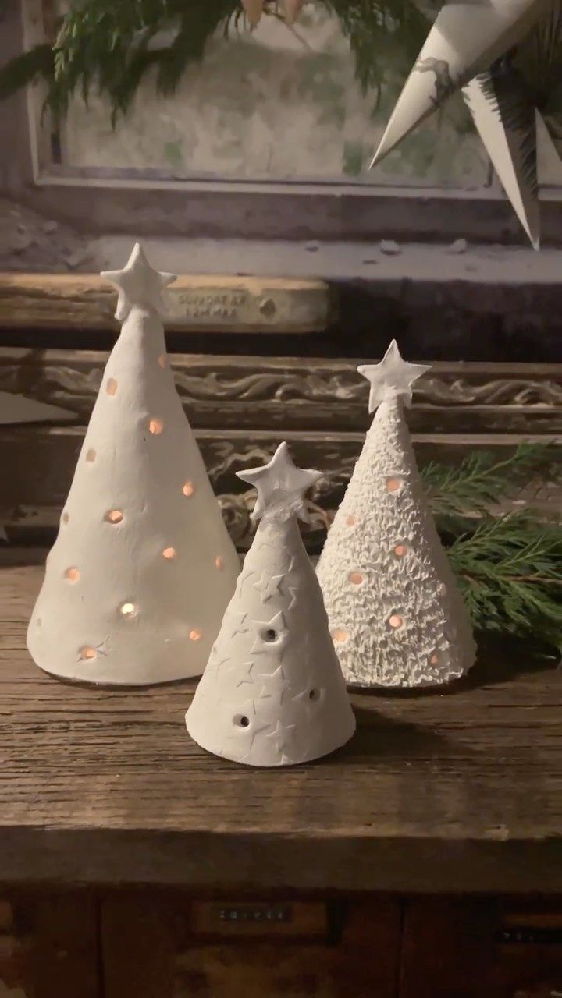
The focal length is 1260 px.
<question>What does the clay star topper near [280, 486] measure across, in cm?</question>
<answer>3.3</answer>
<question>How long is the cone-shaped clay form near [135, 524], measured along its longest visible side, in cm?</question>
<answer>19.7</answer>
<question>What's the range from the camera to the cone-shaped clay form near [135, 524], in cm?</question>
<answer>56.9</answer>
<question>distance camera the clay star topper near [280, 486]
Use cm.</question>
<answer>52.5</answer>
